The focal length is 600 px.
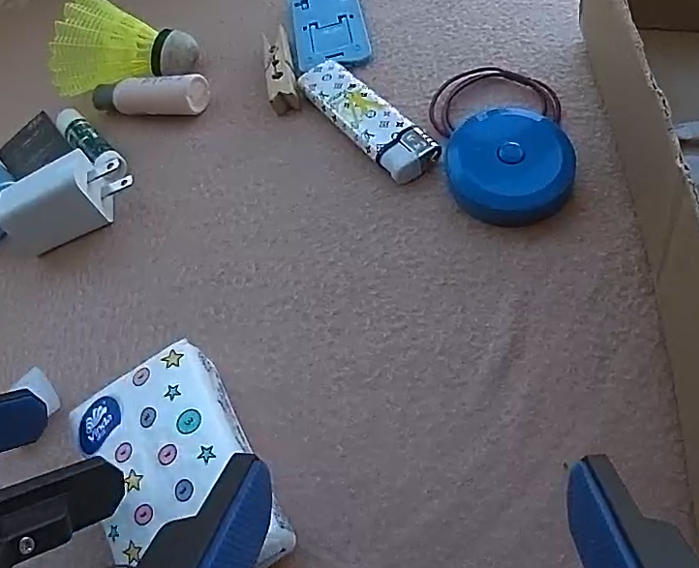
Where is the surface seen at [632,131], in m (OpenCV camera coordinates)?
(0.098, -0.055, 0.189)

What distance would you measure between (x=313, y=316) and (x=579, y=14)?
18.8 cm

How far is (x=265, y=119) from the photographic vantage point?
27.3 centimetres

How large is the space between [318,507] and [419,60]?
20.4cm

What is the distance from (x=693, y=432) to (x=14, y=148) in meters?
0.372

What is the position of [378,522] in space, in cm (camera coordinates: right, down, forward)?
(0.8, 7.3, 17.3)

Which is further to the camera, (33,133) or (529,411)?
(33,133)

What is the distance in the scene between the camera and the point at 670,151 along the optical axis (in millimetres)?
144

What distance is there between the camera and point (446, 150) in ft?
0.729

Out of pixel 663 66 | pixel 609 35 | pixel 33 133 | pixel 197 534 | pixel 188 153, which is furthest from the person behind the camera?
pixel 33 133

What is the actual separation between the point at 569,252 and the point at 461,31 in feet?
0.458

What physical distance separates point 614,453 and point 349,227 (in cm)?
12.7

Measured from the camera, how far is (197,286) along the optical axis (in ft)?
0.765

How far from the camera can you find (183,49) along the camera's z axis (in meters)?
0.293

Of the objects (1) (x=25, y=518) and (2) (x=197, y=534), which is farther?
(1) (x=25, y=518)

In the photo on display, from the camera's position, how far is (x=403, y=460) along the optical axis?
0.595ft

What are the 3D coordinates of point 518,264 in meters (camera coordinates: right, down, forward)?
(0.060, -0.007, 0.206)

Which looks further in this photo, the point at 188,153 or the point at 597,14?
the point at 188,153

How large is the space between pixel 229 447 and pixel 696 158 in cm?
20.2

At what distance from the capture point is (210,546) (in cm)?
8.5

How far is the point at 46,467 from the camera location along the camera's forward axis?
0.682 ft

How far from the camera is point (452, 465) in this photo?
0.177m

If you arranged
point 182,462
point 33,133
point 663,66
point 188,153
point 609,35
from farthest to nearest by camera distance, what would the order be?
point 33,133, point 188,153, point 663,66, point 609,35, point 182,462
